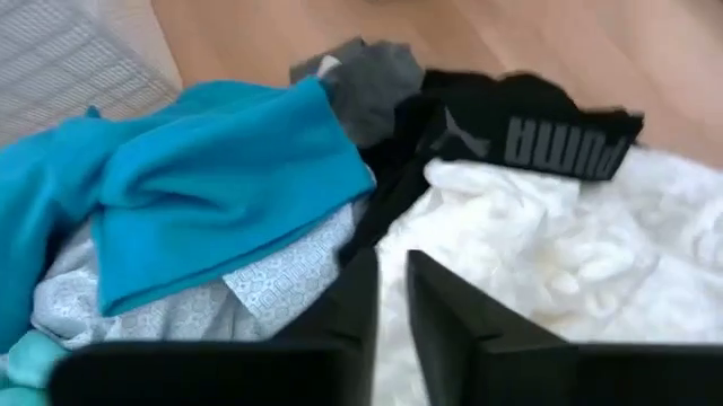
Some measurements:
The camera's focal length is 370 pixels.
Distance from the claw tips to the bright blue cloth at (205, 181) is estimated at 144 mm.
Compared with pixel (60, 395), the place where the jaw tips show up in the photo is higher.
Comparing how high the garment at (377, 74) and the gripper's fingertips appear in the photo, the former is higher.
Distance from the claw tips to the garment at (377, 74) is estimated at 284 mm.
